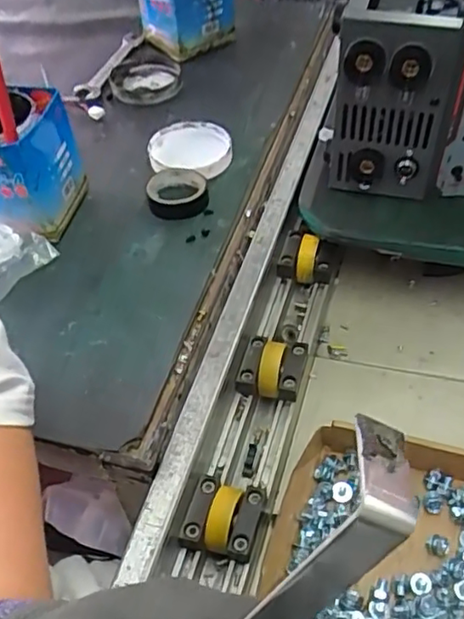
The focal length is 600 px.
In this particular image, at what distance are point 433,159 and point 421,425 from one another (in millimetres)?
241

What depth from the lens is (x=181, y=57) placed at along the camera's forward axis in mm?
784

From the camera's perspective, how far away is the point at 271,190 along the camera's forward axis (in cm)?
62.5

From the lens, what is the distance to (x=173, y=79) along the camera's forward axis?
2.527 ft

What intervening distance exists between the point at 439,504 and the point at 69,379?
1.015 ft

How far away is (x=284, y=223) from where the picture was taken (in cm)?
62.3

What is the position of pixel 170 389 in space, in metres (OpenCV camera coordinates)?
(-0.048, 0.064, 0.476)

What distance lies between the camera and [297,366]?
505 mm

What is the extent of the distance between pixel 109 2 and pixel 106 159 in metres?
0.366

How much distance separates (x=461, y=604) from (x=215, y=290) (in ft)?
1.047

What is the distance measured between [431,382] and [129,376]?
10.81 inches

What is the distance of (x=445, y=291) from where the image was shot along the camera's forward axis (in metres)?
0.623

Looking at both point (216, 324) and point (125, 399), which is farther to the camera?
point (216, 324)

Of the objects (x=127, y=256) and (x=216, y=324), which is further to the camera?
(x=127, y=256)

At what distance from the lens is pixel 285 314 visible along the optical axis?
58.4 cm

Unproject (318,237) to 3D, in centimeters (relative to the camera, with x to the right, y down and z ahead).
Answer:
(8.4, -6.7, 59.5)

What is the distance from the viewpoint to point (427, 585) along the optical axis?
411 millimetres

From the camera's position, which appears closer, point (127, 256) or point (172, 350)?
point (172, 350)

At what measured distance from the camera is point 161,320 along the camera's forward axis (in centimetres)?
51.7

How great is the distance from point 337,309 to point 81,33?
532 mm

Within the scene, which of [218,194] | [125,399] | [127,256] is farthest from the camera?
[218,194]

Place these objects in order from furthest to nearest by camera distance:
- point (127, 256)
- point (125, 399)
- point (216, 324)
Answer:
point (127, 256) > point (216, 324) > point (125, 399)

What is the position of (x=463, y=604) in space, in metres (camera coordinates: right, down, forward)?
(0.165, 0.210, 0.400)
